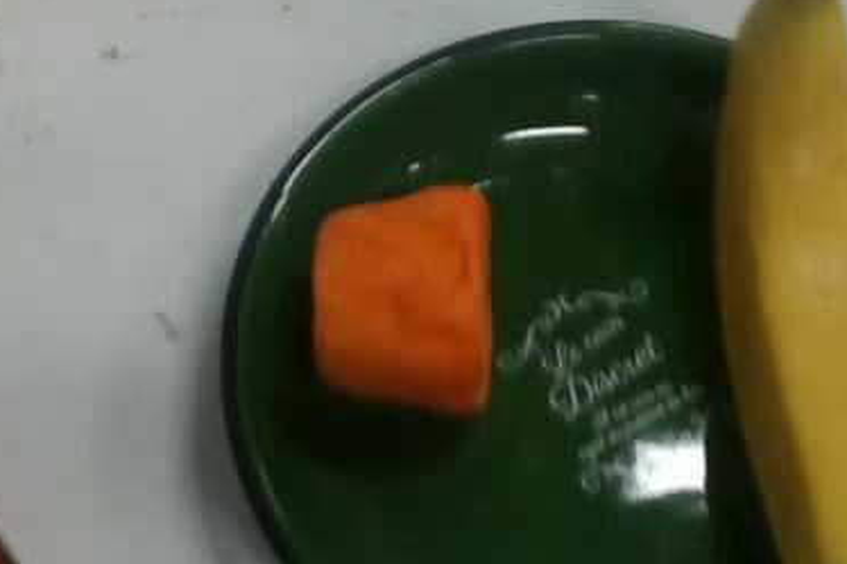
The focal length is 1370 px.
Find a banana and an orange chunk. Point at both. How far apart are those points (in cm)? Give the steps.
Banana: at (816, 397), depth ~ 36.3 cm
Orange chunk: at (404, 266), depth ~ 36.9 cm
Difference across the image ~ 11.4 cm
Depth difference = 36.9 - 36.3 = 0.6 cm
Straight-line distance = sqrt(difference across the image**2 + depth difference**2) = sqrt(11.4**2 + 0.6**2) = 11.4 cm
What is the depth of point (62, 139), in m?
0.46
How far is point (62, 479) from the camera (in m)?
0.41
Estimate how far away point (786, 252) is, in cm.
37.8
